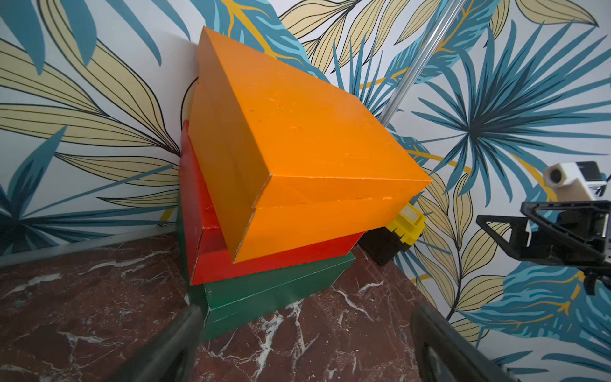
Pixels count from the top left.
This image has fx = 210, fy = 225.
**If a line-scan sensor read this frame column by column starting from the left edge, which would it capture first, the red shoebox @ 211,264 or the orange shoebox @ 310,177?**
the red shoebox

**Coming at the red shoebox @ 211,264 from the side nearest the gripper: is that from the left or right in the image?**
right

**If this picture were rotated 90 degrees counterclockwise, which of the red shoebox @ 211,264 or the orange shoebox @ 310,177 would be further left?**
the orange shoebox

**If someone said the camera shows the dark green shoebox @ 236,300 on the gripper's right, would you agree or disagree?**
disagree

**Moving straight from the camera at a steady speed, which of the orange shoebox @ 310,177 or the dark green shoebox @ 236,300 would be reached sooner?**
the orange shoebox

